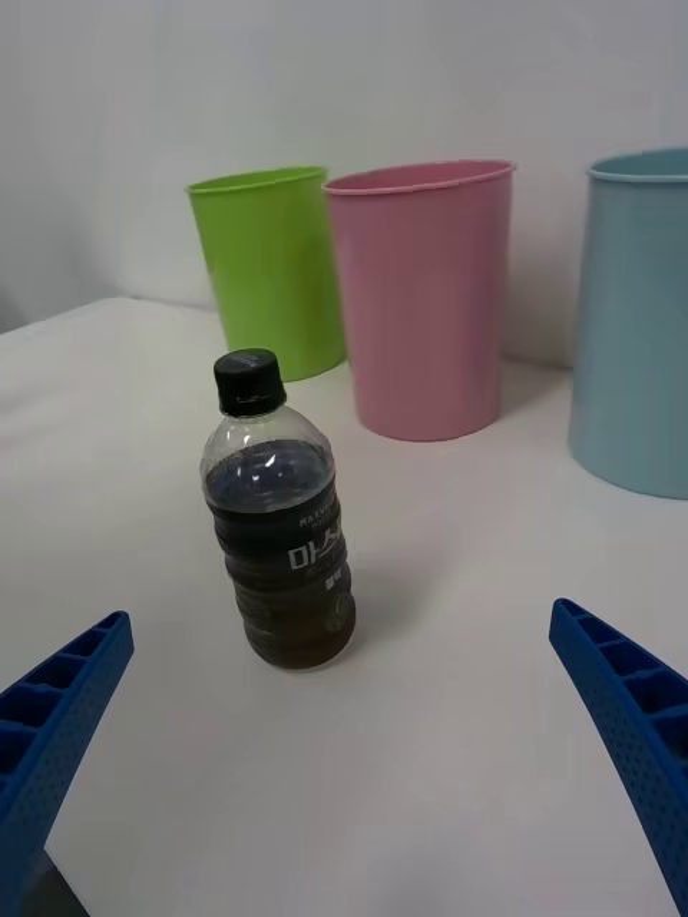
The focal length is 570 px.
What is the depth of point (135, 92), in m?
0.825
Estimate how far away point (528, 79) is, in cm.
50.8
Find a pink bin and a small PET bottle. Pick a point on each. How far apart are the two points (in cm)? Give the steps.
Pink bin: pixel (420, 295), depth ≈ 45.1 cm
Small PET bottle: pixel (278, 530), depth ≈ 27.0 cm
Offset across the image ≈ 19.1 cm
Depth offset = 45.1 - 27.0 = 18.1 cm
Distance = √(offset across the image² + depth offset²) = √(19.1² + 18.1²) = 26.3 cm
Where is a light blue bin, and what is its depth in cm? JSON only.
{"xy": [634, 323], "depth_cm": 37.2}
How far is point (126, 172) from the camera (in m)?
0.929
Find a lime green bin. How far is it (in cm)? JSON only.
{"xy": [270, 264], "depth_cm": 60.3}
